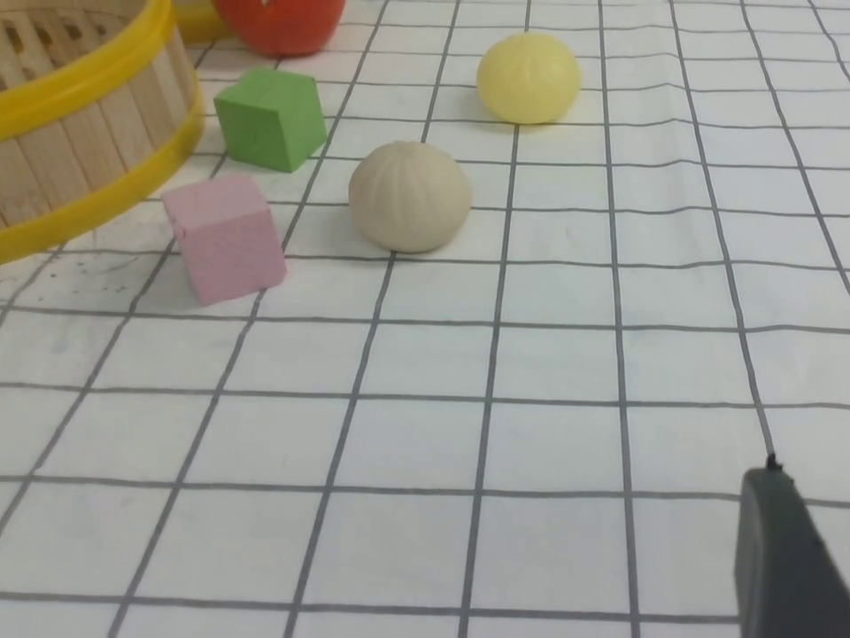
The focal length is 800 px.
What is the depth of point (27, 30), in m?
0.45
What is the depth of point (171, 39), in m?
0.39
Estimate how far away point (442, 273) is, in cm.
34.1
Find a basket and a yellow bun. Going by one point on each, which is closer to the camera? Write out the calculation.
Basket: pixel (78, 96), depth ≈ 33.4 cm
Yellow bun: pixel (530, 67), depth ≈ 40.8 cm
Comparison: 33.4 < 40.8
Closer: basket
